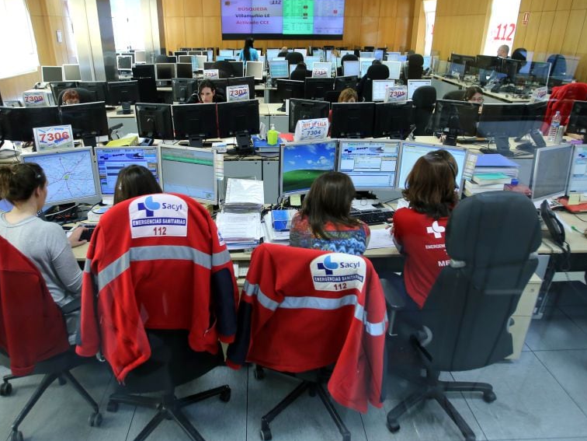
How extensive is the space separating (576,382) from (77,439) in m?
2.61

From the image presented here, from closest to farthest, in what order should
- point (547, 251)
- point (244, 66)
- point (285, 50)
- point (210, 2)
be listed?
1. point (547, 251)
2. point (244, 66)
3. point (285, 50)
4. point (210, 2)

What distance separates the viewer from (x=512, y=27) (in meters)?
9.69

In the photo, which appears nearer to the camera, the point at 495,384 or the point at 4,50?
the point at 495,384

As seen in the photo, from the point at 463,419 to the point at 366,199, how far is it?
157 centimetres

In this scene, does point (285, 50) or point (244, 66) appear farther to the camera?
point (285, 50)

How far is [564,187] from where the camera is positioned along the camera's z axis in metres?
3.09

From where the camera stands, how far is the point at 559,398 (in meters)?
2.24

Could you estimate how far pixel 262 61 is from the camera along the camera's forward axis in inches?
403

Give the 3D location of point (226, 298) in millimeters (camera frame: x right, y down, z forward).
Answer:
(-290, 332, 1792)

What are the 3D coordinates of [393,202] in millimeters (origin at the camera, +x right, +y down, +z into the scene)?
(751, -137, 3182)

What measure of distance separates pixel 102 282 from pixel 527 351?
8.46 feet

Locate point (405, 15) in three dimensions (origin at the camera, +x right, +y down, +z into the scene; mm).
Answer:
(3987, -7322, 14908)

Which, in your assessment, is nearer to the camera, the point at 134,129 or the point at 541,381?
the point at 541,381

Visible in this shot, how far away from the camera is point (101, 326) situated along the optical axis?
5.74 ft

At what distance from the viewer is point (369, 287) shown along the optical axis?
1663mm

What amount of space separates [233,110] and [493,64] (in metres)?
6.14

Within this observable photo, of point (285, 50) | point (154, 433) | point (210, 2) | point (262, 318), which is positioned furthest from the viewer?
point (210, 2)

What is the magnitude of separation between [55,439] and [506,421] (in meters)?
2.33

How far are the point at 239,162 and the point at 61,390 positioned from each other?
2.19 m

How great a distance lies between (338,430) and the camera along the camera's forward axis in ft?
7.23

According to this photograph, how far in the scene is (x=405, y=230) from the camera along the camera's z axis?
87.1 inches

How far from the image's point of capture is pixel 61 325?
1.95 metres
